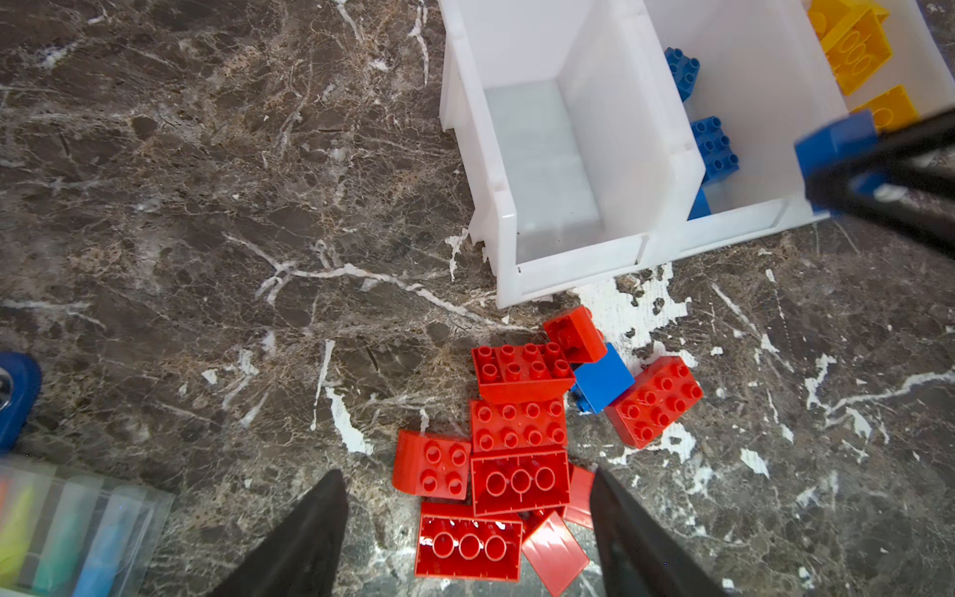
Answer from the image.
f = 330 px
end effector to the yellow brick @ <857, 48> axial (inches) ... 10
TCP correction for the yellow brick @ <857, 48> (inches) ... 12 to the right; 5 up
gripper advance to level with the blue lego @ <605, 378> (inches) ... 5
the blue lego @ <605, 378> left/right of gripper ... right
EE-frame vertical error the blue brick @ <721, 160> (inches) ... 2 up
fingertips to the blue brick @ <721, 160> along approach axis (inches) ... 9
the blue brick @ <721, 160> sideways distance from gripper (inches) ... 8 to the right
